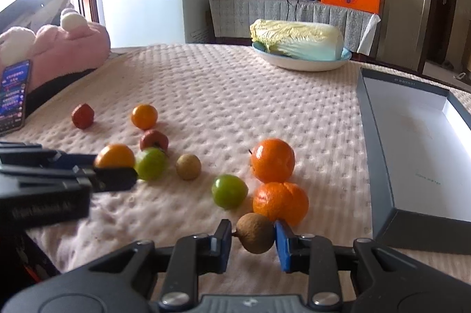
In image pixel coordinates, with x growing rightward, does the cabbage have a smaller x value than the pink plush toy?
no
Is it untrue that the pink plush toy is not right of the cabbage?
no
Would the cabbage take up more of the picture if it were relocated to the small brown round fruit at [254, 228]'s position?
yes
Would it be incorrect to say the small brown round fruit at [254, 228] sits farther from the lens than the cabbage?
yes
